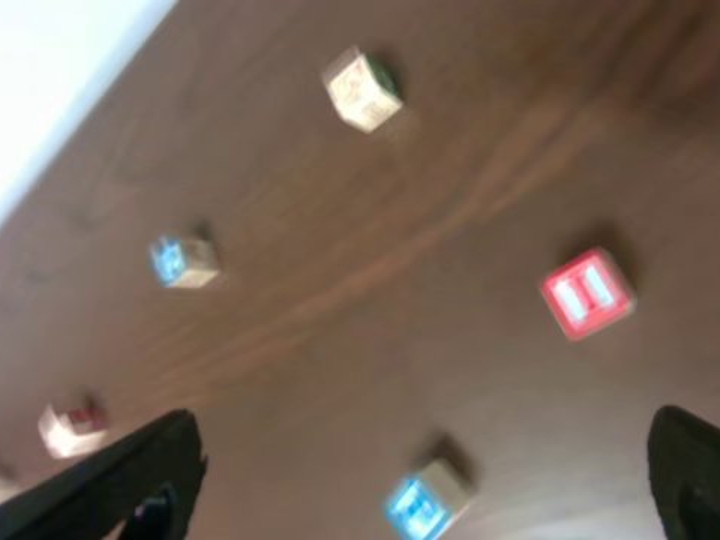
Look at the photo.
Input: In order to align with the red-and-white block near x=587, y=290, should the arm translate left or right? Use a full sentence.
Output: Relative to my fingers, the red-and-white block near x=587, y=290 is on my right.
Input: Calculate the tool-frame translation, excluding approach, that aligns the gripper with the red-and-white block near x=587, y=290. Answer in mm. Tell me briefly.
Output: The gripper should go 76 mm right and 29 mm down.
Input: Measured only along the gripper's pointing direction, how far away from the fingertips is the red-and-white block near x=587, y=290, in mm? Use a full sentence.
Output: The along-axis distance from the fingertips to the red-and-white block near x=587, y=290 works out to 123 mm.
